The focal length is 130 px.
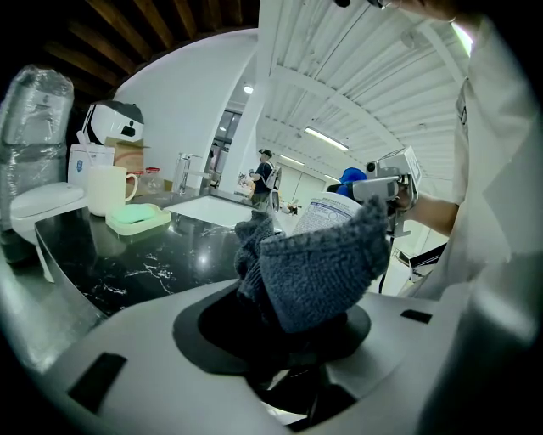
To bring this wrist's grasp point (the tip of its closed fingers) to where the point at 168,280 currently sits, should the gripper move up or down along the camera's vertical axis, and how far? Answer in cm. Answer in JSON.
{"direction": "down", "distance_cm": 2.1}

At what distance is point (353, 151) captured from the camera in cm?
311.7

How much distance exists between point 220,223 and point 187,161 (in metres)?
0.331

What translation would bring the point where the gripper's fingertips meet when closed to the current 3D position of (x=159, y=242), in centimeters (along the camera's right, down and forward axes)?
(-19.0, -1.2, 5.6)

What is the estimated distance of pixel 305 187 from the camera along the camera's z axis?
5373 millimetres

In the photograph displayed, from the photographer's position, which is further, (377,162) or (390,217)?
(377,162)

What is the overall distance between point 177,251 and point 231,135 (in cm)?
537.1

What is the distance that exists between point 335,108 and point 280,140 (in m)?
2.373

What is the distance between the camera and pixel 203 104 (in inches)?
35.96

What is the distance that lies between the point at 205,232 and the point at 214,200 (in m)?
0.431

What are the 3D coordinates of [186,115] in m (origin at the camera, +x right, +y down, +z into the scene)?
(-0.824, -0.974, 0.910)

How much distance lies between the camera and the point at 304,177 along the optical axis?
527.0cm

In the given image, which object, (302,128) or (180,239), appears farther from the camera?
(302,128)

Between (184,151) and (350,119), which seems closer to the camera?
(184,151)

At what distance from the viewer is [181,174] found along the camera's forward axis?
45.0 centimetres

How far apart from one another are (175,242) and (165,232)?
3.9 cm

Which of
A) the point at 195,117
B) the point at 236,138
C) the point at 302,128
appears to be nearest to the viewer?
the point at 195,117

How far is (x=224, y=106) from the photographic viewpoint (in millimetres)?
1005

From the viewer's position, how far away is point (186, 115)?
90.7 cm

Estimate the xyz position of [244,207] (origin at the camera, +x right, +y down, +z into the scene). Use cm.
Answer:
(-14.4, -4.8, 67.7)

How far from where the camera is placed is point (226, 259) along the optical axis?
0.645 ft

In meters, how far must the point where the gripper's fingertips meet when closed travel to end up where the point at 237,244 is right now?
0.167

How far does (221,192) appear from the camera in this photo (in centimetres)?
90.1

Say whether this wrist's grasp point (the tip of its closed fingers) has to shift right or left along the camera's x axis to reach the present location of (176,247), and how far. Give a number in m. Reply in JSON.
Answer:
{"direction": "left", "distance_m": 0.161}

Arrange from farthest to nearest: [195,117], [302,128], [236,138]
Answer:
1. [302,128]
2. [236,138]
3. [195,117]

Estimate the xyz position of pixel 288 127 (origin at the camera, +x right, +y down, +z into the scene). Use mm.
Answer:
(449, -2442, 3097)

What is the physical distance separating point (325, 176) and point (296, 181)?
125.7 cm
